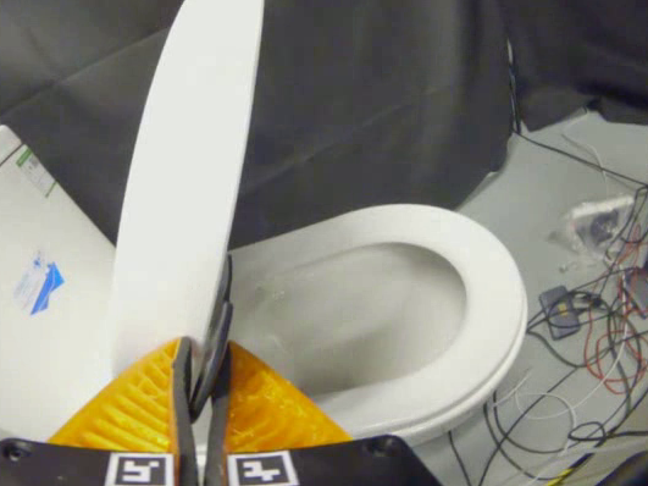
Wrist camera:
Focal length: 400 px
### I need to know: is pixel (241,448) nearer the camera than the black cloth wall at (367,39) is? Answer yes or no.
Yes

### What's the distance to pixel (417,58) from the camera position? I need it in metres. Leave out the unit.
0.754

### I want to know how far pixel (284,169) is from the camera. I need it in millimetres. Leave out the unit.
737

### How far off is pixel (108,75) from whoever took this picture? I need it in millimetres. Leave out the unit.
494

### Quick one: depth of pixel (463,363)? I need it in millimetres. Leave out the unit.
320

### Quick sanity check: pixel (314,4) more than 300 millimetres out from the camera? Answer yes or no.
Yes

